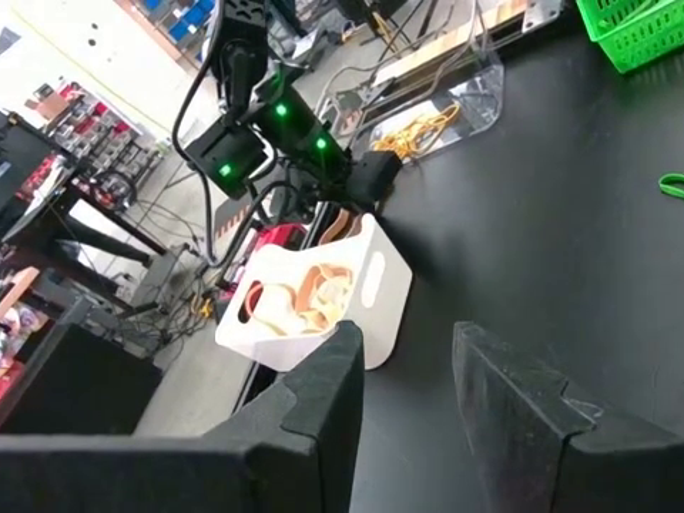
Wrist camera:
Query: Question for the scene: gripper goes 6 inches ahead in its facing direction — is the white basket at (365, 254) still beyond it?
Result: yes
Query: hand lined up w/ the white basket to within 2 inches?
Result: no
